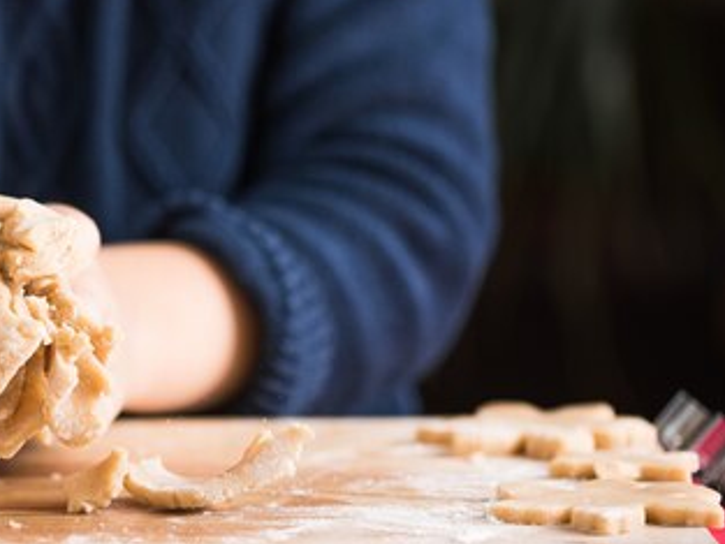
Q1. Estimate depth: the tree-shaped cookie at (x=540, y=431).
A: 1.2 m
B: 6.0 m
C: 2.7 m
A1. A

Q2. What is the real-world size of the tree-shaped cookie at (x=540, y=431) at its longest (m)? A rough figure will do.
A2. 0.1 m

